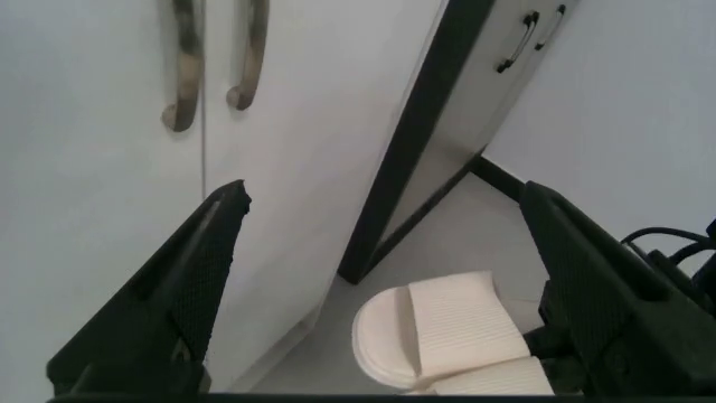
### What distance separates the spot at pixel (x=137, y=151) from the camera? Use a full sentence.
The spot at pixel (x=137, y=151) is at a depth of 22.0 cm.

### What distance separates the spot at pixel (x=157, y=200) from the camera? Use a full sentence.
The spot at pixel (x=157, y=200) is at a depth of 24.7 cm.

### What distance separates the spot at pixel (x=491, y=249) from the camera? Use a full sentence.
The spot at pixel (x=491, y=249) is at a depth of 127.2 cm.

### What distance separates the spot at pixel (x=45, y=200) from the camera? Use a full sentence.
The spot at pixel (x=45, y=200) is at a depth of 18.7 cm.

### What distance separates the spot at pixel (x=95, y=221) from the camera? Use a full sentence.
The spot at pixel (x=95, y=221) is at a depth of 21.5 cm.

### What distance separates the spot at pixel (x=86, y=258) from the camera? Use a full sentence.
The spot at pixel (x=86, y=258) is at a depth of 22.0 cm.

